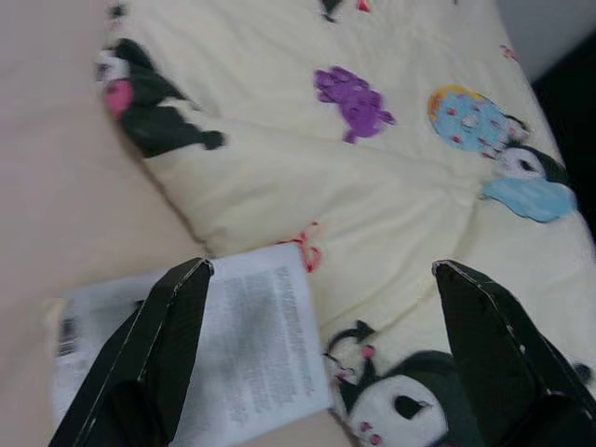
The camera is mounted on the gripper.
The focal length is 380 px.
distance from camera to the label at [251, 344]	304 mm
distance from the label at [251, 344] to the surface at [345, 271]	103 mm
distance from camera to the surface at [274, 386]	297 mm
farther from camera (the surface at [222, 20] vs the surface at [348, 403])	the surface at [222, 20]
